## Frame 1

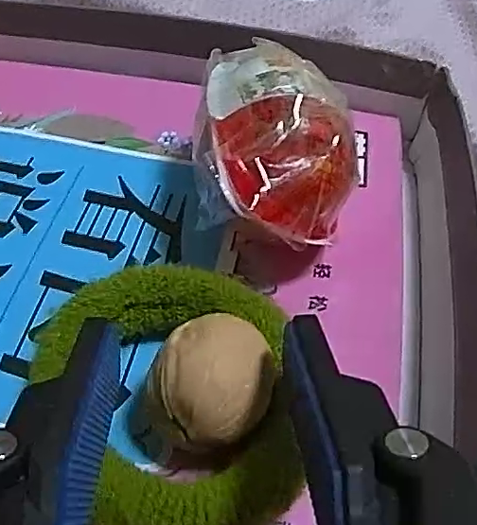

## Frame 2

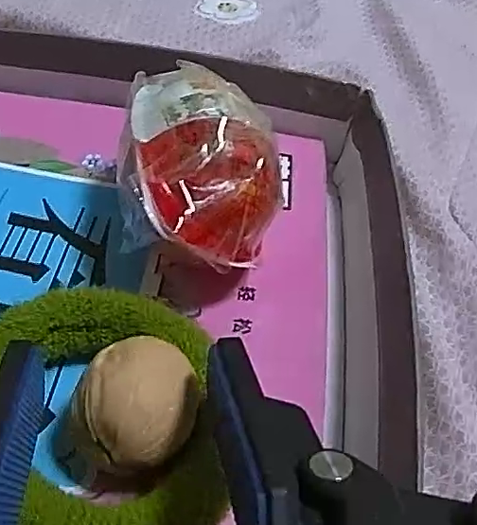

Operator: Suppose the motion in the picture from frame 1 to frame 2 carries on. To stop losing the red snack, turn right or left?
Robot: left
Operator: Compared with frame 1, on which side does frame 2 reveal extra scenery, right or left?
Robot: right
